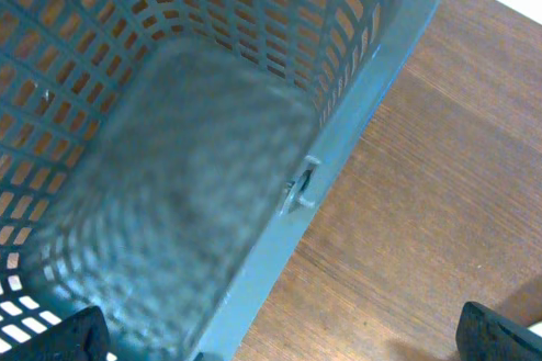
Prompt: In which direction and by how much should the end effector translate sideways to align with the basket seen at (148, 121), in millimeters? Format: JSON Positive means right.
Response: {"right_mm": -165}

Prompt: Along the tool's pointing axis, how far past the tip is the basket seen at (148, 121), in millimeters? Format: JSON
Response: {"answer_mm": 351}

